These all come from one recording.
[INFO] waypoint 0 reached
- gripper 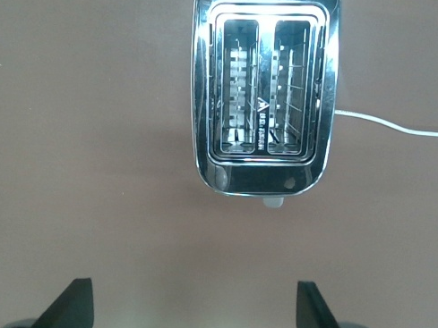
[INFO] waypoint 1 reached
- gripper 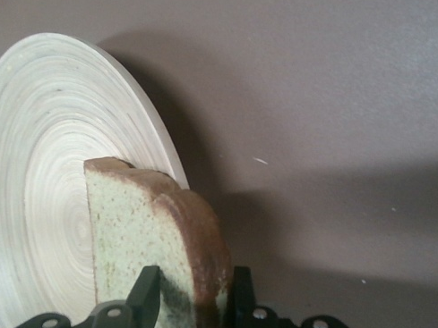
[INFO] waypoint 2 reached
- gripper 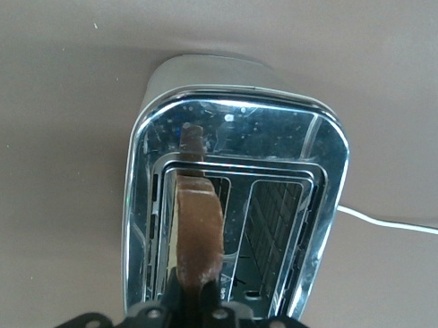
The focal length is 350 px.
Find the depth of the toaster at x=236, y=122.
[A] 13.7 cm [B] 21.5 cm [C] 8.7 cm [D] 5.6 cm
B
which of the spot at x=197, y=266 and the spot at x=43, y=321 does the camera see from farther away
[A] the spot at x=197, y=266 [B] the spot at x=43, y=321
B
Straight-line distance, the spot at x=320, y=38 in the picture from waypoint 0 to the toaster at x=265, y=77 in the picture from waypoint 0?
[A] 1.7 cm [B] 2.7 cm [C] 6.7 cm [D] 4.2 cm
C
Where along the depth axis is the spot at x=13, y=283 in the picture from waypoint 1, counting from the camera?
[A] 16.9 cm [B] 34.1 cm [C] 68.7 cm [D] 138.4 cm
B
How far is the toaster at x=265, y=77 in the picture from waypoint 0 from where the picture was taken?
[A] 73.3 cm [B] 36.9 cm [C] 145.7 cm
B
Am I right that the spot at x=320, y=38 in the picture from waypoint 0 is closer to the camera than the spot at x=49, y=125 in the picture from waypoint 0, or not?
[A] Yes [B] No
A
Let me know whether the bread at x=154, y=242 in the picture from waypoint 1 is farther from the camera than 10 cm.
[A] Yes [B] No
A
